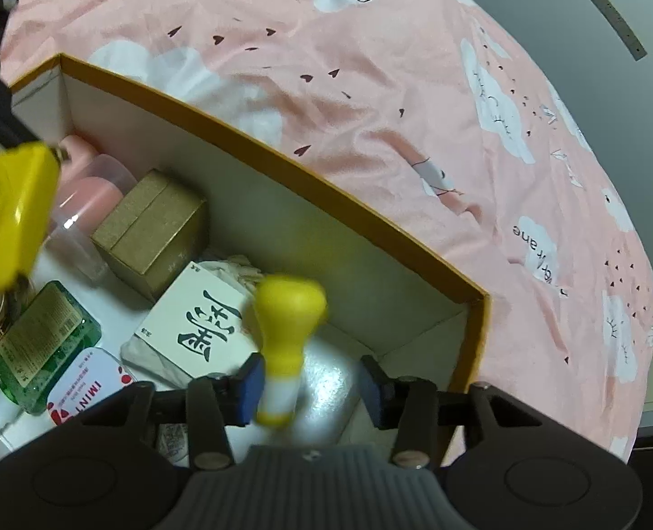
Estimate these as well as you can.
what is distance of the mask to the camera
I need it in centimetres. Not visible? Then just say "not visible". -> not visible
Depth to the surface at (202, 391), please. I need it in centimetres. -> 8.4
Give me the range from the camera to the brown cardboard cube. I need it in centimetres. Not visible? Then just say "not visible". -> 16.2
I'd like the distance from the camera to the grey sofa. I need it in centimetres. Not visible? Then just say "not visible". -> not visible
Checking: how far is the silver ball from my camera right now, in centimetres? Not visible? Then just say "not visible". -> not visible
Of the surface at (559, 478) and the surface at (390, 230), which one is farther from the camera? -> surface at (390, 230)
